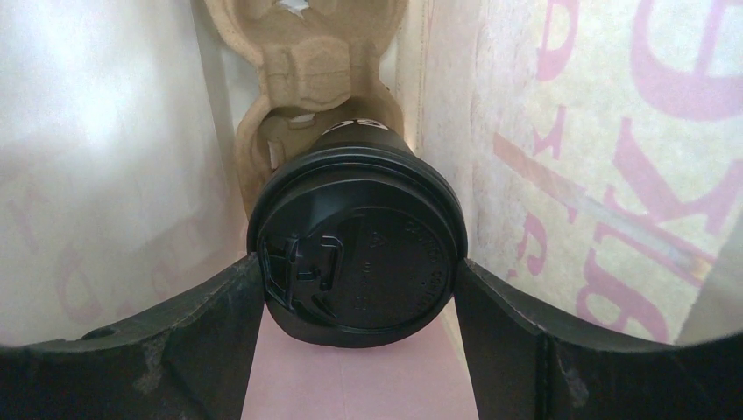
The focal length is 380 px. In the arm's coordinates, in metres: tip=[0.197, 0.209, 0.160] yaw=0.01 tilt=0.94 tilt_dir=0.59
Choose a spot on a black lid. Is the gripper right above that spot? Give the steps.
Black lid: at (357, 240)
Spot straight below the gripper: (359, 260)
Offset right in the image ≈ -0.009 m
Offset up in the image ≈ 0.015 m
Image right, in the arm's axes = (cos(yaw), sin(yaw)) = (cos(0.01), sin(0.01)) = (1.000, 0.010)
Image up, in the arm's axes = (-sin(yaw), cos(yaw)) = (-0.010, 1.000)
Move = offset right * image right + offset up * image up = -0.009 * (1.000, 0.010) + 0.015 * (-0.010, 1.000) = (-0.009, 0.015) m
New position = tip + move = (0.197, 0.209) + (-0.009, 0.015) = (0.188, 0.224) m
Length of the move = sqrt((-0.009)^2 + 0.015^2) = 0.017 m
Lined up (within 0.02 m)? 0.017 < 0.02, so yes
